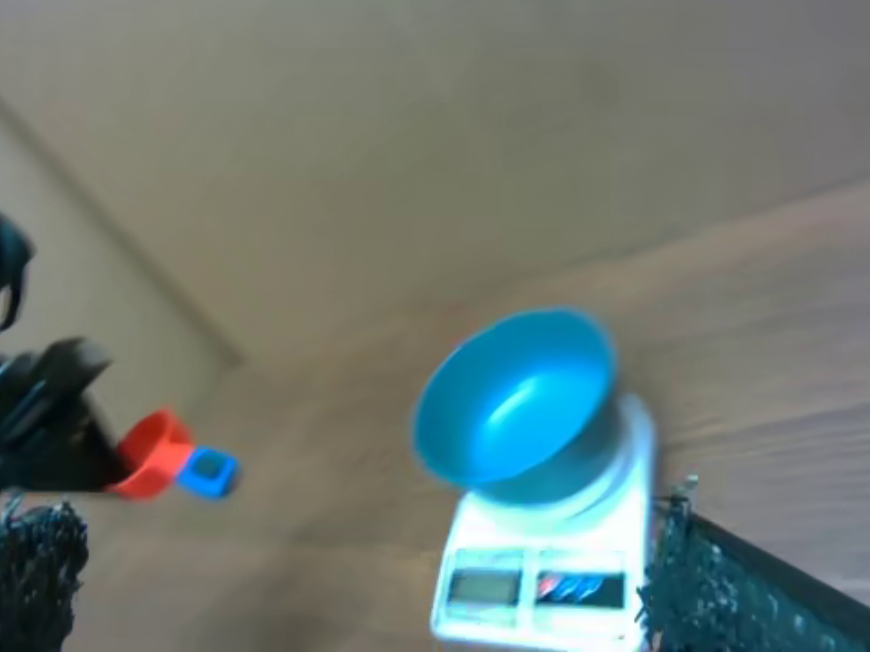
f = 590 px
Q: in the gripper frame, how should the end effector translate to align with the white scale at (542, 569) (mm)? Roughly is fine. Spell it out.
Answer:
right by one hundred seventeen millimetres / down by two hundred fifty-six millimetres
The blue bowl at (517, 406): still ahead of the fingertips after they advance 200 millimetres in the direction they face? True or false?
Answer:
true
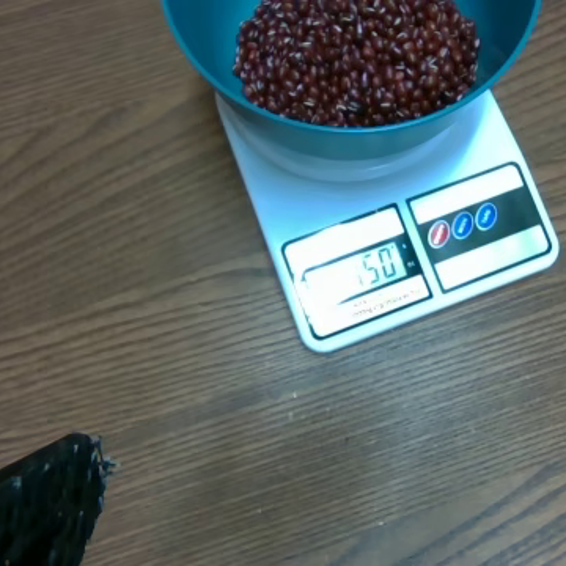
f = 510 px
The scale at (400, 233): still ahead of the fingertips after they advance 400 millimetres in the direction they face? True or false?
Answer:
false
